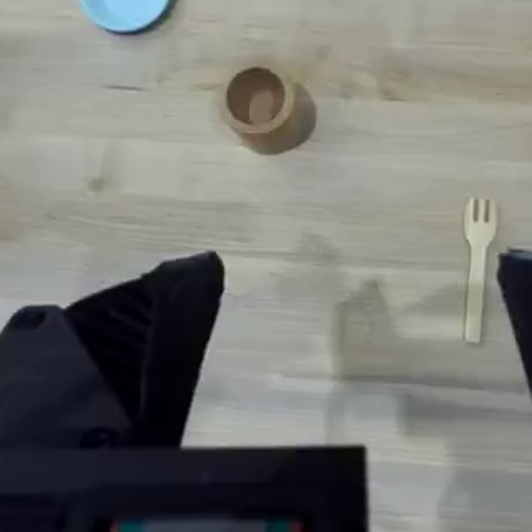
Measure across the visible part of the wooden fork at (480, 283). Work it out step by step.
Actual span ~ 11.2 cm
Opposite edges: (480, 198), (480, 341)
Span in pixels = 341 - 198 = 143 px
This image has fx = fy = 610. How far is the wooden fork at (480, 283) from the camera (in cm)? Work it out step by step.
Depth = focal length * actual span / span in pixels = 610 * 11.2 / 143 = 47.8 cm
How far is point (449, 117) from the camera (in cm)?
49.5
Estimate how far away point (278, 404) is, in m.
0.47
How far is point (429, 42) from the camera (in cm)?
50.5
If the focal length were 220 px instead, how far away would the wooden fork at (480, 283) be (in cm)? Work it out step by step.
Depth = focal length * actual span / span in pixels = 220 * 11.2 / 143 = 17.2 cm
